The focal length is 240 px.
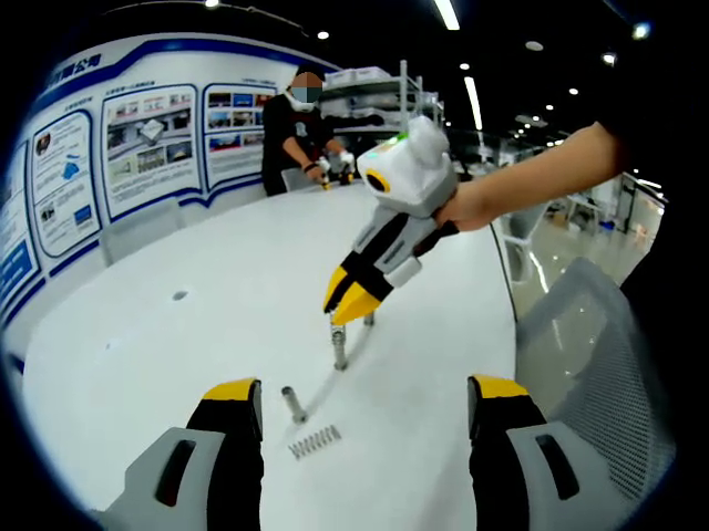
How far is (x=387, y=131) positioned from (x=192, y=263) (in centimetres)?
221.2

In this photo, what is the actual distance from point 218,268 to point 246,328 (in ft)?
0.84

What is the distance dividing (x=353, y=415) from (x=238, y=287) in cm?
34.2

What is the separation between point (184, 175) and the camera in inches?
60.67

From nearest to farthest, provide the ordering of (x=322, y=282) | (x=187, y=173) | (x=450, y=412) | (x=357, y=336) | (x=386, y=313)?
(x=450, y=412), (x=357, y=336), (x=386, y=313), (x=322, y=282), (x=187, y=173)

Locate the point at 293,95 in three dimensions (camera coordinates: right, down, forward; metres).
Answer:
(-0.455, -1.180, 1.206)

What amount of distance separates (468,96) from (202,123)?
4965mm

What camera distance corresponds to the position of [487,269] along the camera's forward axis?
0.50 meters

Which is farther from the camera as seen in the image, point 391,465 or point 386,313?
point 386,313

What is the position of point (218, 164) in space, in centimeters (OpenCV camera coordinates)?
(-139.2, -105.0, 182.4)

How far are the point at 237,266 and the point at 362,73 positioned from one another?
258.9cm

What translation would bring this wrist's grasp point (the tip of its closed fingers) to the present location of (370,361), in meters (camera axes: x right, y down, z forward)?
(0.009, 0.057, 0.171)

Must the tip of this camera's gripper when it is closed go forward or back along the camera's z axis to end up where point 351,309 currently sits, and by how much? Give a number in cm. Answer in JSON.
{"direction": "forward", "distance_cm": 9.8}

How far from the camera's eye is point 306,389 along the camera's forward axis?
24.4cm

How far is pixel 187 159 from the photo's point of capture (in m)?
1.51

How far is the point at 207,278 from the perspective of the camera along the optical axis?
456mm

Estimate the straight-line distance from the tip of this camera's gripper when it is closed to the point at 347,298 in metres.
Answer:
0.11

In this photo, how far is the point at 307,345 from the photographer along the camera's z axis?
0.31 metres

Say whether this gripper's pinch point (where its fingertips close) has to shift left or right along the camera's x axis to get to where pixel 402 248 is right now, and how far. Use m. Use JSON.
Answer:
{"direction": "right", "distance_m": 0.033}

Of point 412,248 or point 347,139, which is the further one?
point 347,139

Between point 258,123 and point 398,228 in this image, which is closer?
point 398,228

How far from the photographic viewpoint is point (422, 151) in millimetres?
164

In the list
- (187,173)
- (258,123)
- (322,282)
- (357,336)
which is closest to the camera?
(357,336)

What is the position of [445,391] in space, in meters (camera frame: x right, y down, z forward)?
(0.100, 0.142, 0.240)

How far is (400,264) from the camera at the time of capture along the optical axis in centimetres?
20.1

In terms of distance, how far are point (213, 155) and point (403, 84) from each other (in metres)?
1.92

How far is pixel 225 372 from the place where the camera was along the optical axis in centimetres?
25.2
